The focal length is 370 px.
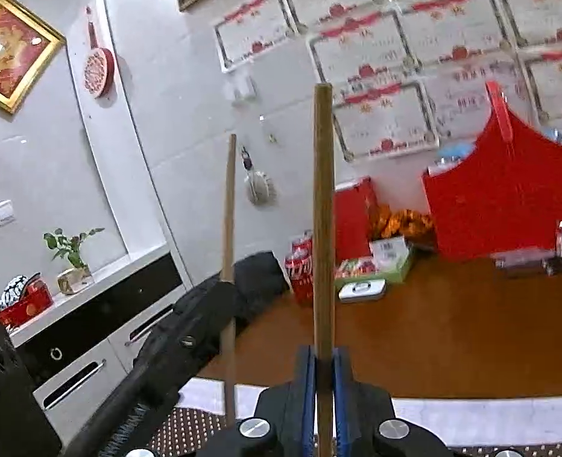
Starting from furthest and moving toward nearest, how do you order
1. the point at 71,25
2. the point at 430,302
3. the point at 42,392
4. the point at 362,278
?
1. the point at 71,25
2. the point at 42,392
3. the point at 362,278
4. the point at 430,302

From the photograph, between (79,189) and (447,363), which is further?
(79,189)

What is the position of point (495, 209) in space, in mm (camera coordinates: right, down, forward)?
(446, -48, 688)

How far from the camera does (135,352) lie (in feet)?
4.244

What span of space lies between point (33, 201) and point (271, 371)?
1.347 meters

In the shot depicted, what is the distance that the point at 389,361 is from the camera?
516 millimetres

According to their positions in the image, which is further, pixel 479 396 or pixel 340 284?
pixel 340 284

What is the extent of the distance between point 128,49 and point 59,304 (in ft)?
3.403

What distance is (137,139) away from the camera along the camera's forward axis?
1.459 metres

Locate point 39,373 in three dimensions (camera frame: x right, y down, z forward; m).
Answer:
(-0.812, 0.443, 0.966)

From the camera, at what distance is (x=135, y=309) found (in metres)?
1.343

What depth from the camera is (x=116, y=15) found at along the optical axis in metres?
1.330

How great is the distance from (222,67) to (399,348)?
1.029 meters

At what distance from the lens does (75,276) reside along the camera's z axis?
119.0 centimetres

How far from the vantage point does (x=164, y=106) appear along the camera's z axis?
133.7 centimetres

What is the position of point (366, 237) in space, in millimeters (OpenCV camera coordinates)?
(217, 21, 936)

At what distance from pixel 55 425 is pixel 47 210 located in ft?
2.911

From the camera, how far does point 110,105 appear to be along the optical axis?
146.3 centimetres

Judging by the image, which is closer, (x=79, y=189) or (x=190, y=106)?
(x=190, y=106)

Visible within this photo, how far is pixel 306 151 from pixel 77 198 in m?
1.106

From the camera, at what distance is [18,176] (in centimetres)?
130.2

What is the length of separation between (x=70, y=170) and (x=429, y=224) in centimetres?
152.1

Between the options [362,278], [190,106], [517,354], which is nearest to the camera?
[517,354]
